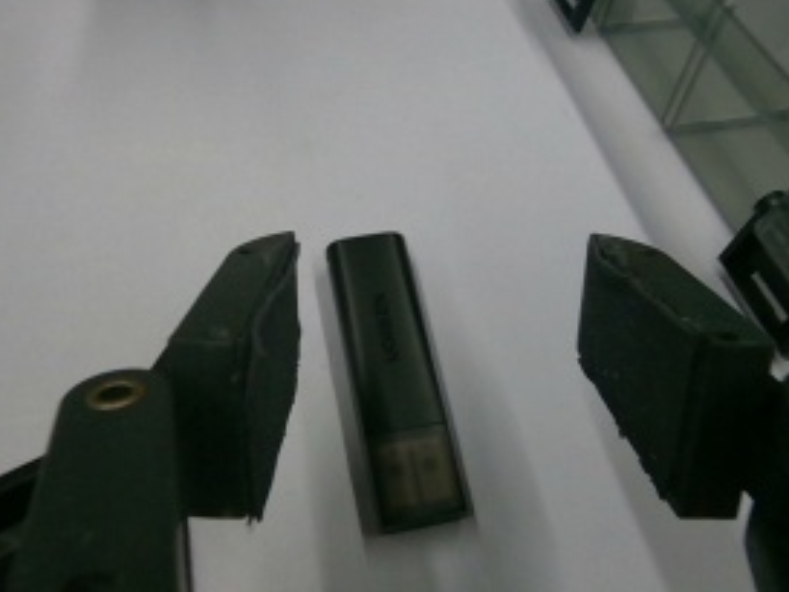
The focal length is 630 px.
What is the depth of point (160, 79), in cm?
19.0
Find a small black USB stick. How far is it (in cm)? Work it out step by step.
Position in the image: (397, 376)
Opposite edges: (367, 234), (425, 523)
Size in the image = sqrt((425 - 367)^2 + (523 - 234)^2) = 295 px
Actual size: about 6.2 cm
Depth = focal length * actual size / size in the image = 630 * 6.2 / 295 = 13.2 cm
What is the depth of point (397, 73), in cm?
19.3
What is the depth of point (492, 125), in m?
0.18
